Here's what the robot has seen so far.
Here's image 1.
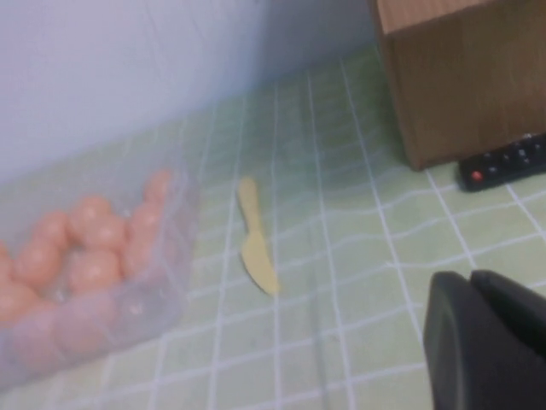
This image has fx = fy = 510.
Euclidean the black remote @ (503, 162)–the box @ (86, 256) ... 14 in
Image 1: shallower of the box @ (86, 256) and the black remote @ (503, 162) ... the black remote
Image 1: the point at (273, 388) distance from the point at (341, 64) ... 20 in
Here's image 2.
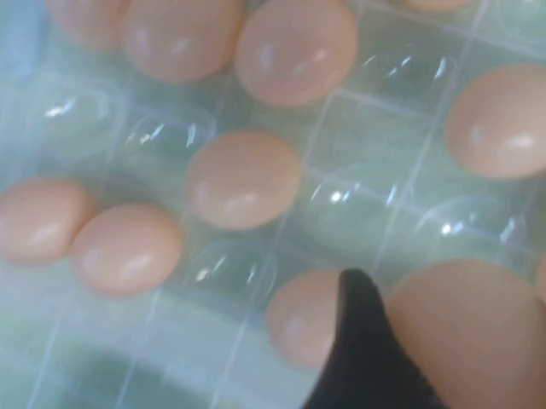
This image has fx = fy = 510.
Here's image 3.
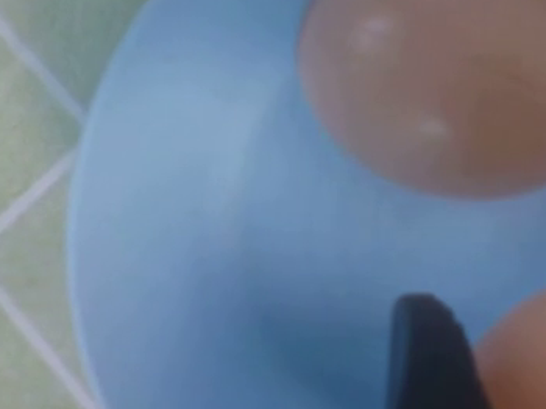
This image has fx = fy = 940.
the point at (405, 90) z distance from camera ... 6 in
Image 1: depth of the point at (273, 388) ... 13 in
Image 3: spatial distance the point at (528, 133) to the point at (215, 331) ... 3 in
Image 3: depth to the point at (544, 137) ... 6 in
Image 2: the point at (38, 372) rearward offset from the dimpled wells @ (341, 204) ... 2 in
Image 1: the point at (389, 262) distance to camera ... 14 in
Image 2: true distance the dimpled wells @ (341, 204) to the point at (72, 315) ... 6 in
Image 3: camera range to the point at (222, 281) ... 7 in
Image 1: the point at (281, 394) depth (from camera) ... 13 in
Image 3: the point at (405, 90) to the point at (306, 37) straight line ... 1 in
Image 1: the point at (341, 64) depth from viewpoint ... 28 in
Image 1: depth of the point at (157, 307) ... 16 in
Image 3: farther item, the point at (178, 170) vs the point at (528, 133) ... the point at (178, 170)
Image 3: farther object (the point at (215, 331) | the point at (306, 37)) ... the point at (215, 331)
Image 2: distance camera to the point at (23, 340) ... 11 in
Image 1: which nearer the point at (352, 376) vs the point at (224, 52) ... the point at (352, 376)
